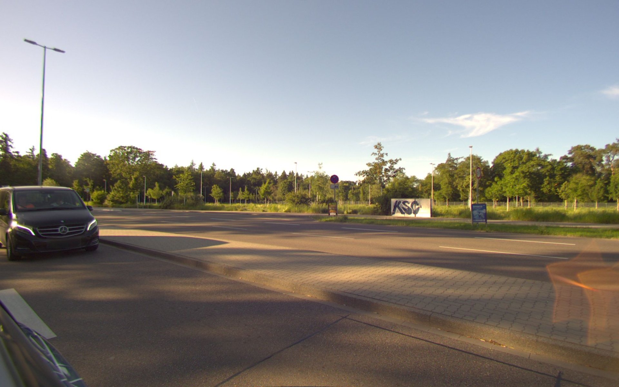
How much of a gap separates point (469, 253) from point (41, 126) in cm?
2799

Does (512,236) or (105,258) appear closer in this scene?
(105,258)

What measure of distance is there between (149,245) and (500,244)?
10.5 m

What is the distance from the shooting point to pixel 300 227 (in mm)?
16893

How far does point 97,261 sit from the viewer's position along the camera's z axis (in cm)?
766

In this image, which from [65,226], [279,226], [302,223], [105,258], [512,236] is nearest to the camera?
[105,258]

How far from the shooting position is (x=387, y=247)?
9.27m

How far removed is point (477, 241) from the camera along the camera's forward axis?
1074 centimetres

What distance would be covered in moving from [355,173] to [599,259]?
22.1 meters

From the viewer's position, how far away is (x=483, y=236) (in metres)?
12.2

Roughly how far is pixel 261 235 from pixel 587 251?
34.1 ft

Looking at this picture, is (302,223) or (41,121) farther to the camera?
(41,121)

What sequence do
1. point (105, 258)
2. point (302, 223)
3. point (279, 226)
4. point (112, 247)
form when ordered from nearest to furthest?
point (105, 258)
point (112, 247)
point (279, 226)
point (302, 223)

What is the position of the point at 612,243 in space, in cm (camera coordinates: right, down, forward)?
(988, 161, 1033)

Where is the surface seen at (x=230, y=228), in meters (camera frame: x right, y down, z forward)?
(-3.90, 1.81, 16.80)

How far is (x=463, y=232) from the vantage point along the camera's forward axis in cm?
1450

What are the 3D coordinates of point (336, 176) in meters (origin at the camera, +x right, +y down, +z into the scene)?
(2.15, -1.04, 21.74)

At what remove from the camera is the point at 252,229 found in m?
16.0

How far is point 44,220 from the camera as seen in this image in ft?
27.5

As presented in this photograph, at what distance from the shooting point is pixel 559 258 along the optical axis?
295 inches

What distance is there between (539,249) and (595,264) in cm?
239

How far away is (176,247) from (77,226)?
9.53 ft
